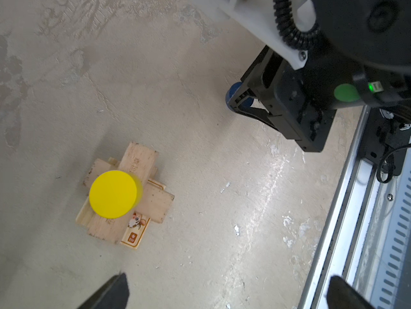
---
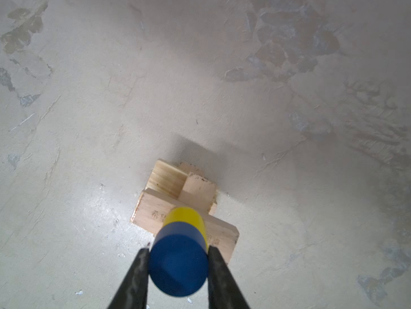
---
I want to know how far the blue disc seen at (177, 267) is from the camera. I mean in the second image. The depth is 0.091 m.
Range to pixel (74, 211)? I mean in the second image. Close to 0.204 m.
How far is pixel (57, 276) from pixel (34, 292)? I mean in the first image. Roughly 0.023 m.
